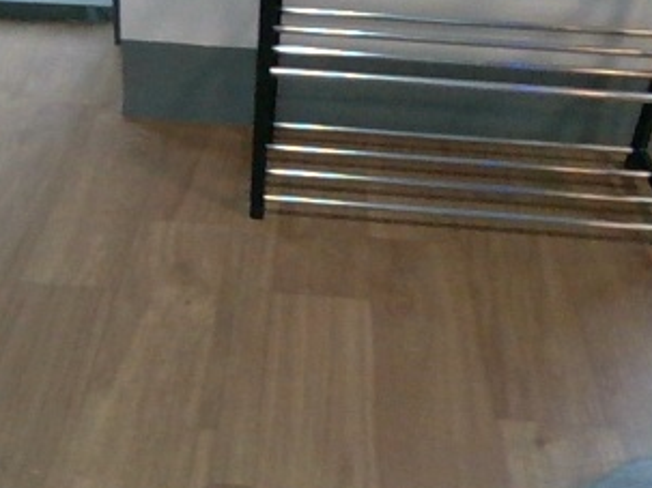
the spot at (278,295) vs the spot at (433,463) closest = The spot at (433,463)
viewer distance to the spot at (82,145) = 1.099 m
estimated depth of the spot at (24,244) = 0.915 m
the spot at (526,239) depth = 0.990 m
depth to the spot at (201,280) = 0.890 m
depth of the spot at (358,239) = 0.967 m
